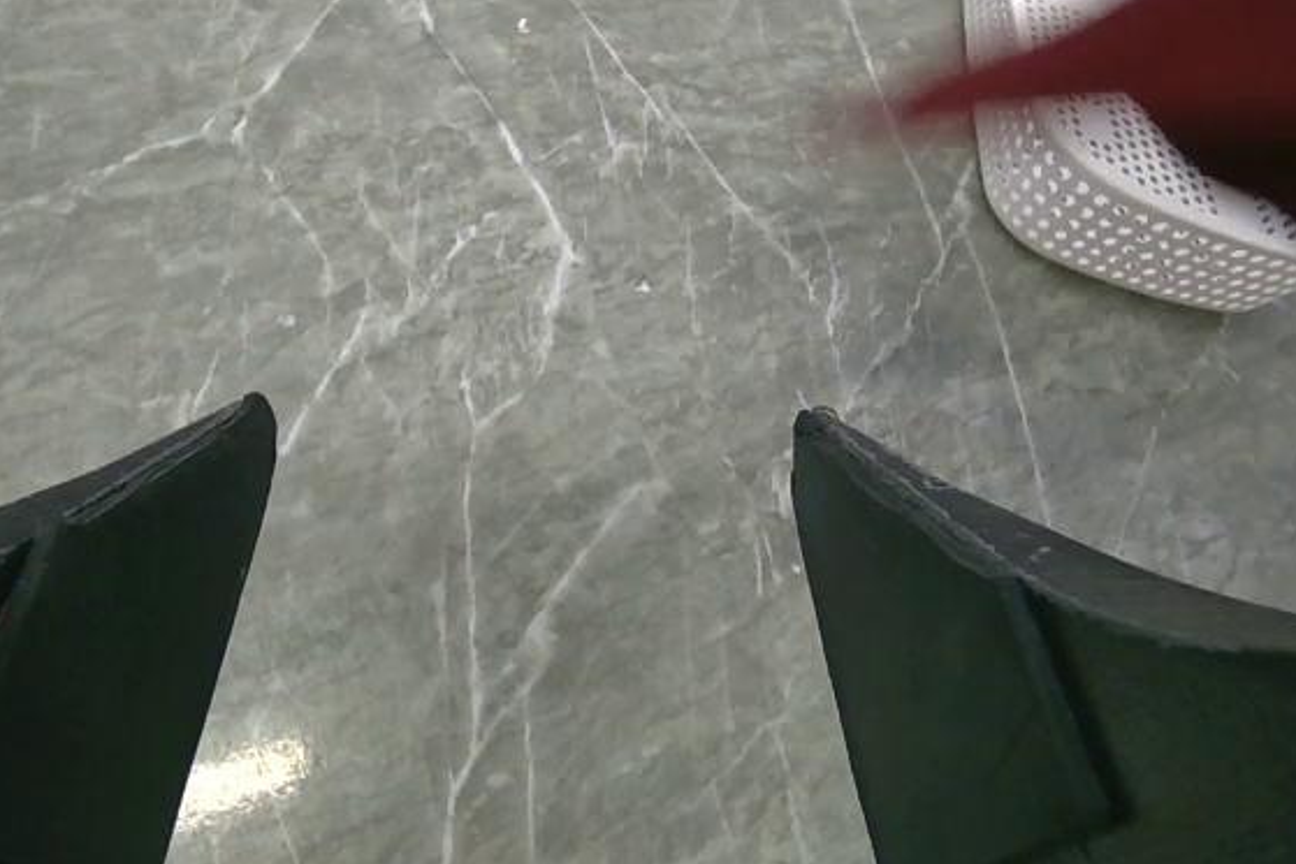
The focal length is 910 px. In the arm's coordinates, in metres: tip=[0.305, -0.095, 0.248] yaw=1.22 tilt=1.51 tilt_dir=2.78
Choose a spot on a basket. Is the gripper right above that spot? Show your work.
Basket: pixel (1090, 186)
Going straight down, the gripper lands at: (416, 727)
Offset right in the picture ≈ 0.319 m
Offset up in the picture ≈ 0.269 m
Picture right, in the arm's axes = (cos(yaw), sin(yaw)) = (cos(1.22), sin(1.22)) = (0.344, 0.939)
Picture up, in the arm's axes = (-sin(yaw), cos(yaw)) = (-0.939, 0.344)
Move = offset right × picture right + offset up × picture up = 0.319 × (0.344, 0.939) + 0.269 × (-0.939, 0.344) = (-0.143, 0.392) m
New position = tip + move = (0.305, -0.095) + (-0.143, 0.392) = (0.162, 0.297) m
Distance to move = √((-0.143)² + 0.392²) = 0.417 m
Lined up (within 0.02 m)? 0.417 ≥ 0.02, so no
